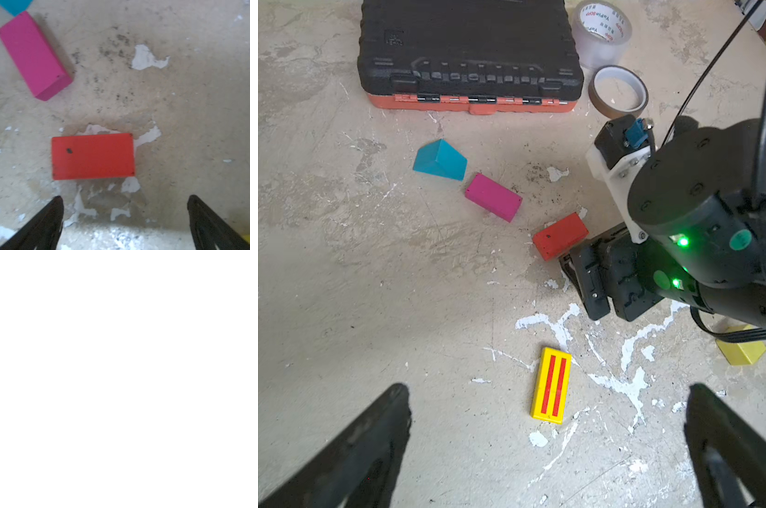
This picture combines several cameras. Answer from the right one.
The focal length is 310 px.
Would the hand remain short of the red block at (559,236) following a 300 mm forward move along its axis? no
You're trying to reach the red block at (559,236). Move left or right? right
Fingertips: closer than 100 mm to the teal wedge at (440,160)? no
